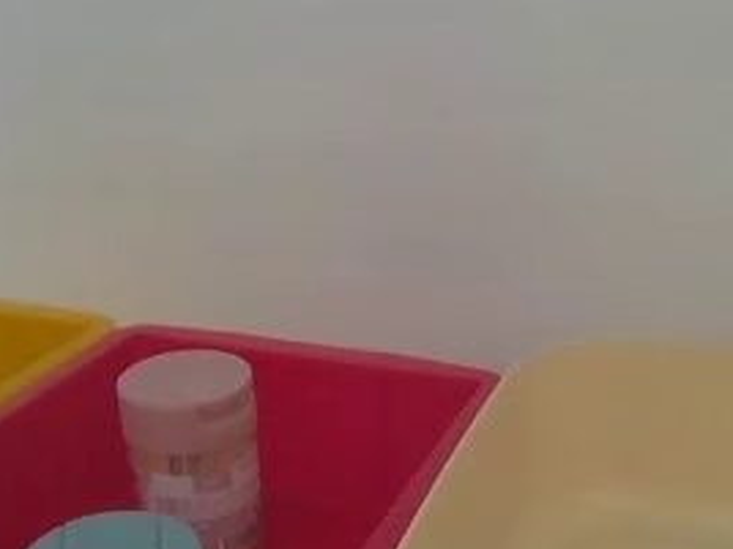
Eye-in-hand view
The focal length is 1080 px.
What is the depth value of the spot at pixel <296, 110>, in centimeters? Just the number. 53.4
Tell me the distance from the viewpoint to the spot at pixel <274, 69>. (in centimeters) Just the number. 53.0
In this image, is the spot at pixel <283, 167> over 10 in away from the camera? Yes.
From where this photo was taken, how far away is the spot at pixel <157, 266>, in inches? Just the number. 23.7
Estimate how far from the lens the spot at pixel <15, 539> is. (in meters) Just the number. 0.416
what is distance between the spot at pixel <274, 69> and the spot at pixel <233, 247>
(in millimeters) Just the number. 99
